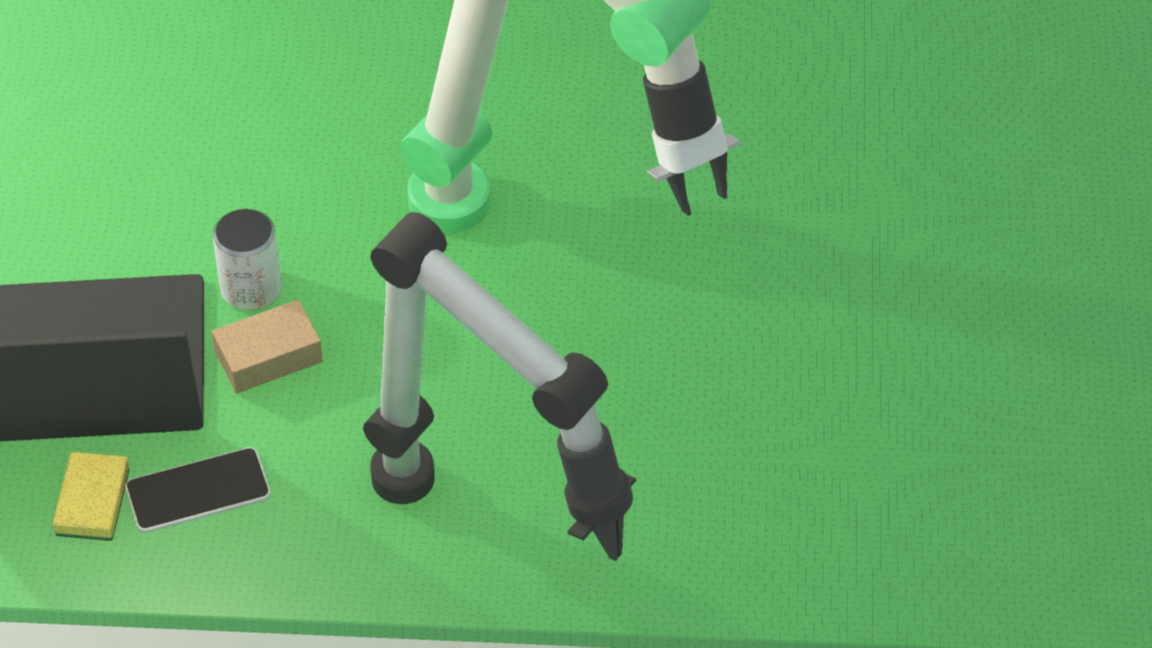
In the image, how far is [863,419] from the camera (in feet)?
12.719

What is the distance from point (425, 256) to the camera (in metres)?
3.448

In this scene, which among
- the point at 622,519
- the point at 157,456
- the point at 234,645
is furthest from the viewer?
the point at 234,645

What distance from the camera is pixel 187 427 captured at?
3.864 meters

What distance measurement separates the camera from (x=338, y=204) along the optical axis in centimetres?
408.3

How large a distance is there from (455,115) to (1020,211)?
71.4 centimetres

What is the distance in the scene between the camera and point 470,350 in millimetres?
3943

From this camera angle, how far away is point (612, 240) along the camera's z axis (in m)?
4.046

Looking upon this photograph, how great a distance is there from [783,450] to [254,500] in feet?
2.009

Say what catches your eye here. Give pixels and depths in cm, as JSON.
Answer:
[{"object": "sponge", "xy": [91, 496], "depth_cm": 378.5}, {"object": "can", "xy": [247, 259], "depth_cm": 390.1}]

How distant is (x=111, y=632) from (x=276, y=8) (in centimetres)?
101.1

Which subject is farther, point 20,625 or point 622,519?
point 20,625

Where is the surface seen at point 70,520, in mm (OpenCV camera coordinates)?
(-572, 223, 3764)

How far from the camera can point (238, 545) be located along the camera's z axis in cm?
377.3

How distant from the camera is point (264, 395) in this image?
12.808 ft

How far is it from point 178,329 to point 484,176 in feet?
1.383

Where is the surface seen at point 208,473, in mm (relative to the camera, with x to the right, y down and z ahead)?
(-423, 172, 3825)
